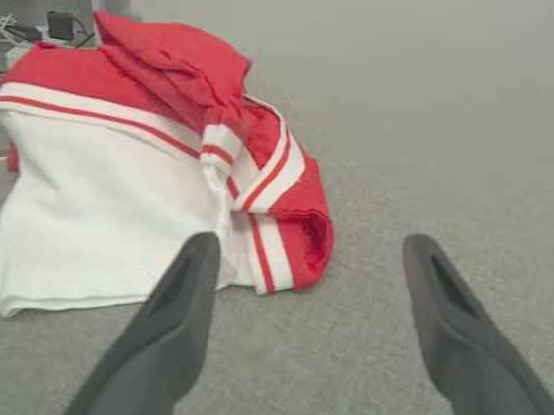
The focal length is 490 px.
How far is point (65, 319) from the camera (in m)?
0.199
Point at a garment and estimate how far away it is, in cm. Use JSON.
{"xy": [159, 158], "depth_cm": 23.4}
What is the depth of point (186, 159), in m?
0.235
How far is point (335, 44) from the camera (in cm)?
79.0
